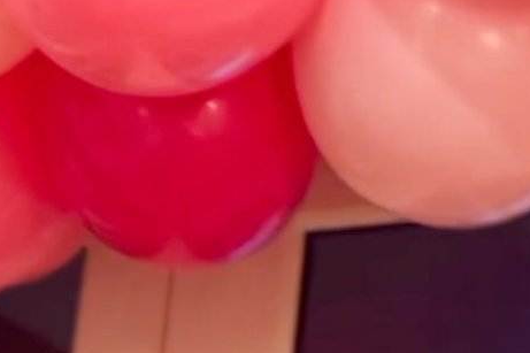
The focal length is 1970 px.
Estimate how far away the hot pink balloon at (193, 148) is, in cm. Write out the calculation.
Endpoints: (45, 157), (315, 157)
Actual size ≈ 18.2 cm
Size in the image = 315 - 45 = 270 px
Distance = focal length · actual size / size in the image = 1970 · 18.2 / 270 = 132.8 cm
